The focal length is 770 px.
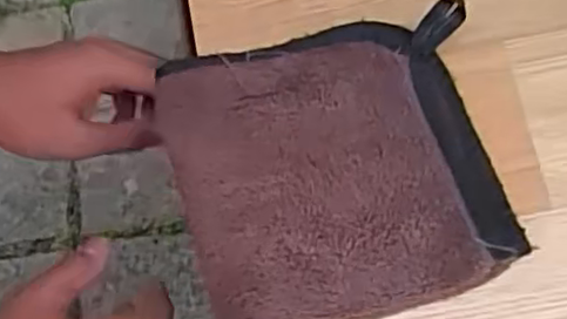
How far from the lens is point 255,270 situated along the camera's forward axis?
0.375 meters

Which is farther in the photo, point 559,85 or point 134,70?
point 134,70

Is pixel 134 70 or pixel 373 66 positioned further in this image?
pixel 134 70

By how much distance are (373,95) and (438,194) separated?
0.063 m

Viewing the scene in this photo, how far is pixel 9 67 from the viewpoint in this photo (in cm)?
46.0

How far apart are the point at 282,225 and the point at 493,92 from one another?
0.454 feet

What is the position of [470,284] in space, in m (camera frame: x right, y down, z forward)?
(0.090, 0.061, 0.370)

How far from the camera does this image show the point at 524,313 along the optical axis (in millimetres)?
378

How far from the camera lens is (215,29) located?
0.442 m

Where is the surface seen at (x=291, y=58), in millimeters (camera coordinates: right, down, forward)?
(4, -54, 412)

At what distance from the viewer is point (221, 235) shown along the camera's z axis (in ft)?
1.269

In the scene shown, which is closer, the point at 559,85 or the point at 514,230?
the point at 514,230

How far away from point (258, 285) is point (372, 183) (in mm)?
77

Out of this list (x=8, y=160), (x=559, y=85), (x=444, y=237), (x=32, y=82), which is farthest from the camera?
(x=8, y=160)

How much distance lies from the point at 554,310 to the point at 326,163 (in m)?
0.134

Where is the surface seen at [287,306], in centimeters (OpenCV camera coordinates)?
(0.2, 7.0, 36.8)

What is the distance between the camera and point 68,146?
48.3cm

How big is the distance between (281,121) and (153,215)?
2.720 ft

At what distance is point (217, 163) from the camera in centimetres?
39.9

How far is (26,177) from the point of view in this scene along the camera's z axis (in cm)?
124.3

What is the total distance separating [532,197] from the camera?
39.3cm

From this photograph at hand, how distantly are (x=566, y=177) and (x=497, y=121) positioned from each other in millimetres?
46

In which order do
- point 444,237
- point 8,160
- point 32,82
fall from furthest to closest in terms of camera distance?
point 8,160, point 32,82, point 444,237
